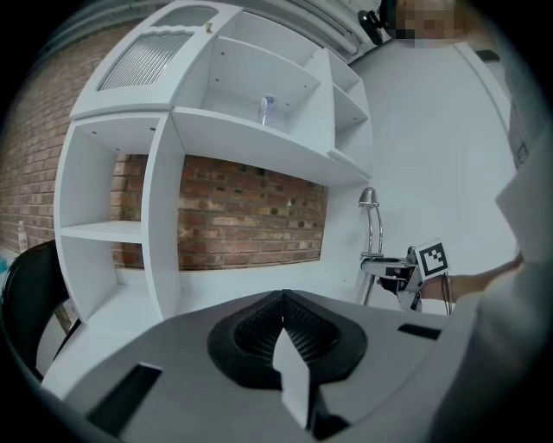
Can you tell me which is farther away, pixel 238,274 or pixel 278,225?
pixel 278,225
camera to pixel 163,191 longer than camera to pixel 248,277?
No
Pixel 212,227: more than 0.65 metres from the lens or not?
No
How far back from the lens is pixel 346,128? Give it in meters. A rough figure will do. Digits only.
0.55
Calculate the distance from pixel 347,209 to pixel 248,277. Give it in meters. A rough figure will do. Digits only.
0.55
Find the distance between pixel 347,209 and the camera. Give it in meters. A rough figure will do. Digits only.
0.59
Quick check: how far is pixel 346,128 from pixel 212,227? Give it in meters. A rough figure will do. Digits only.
0.81
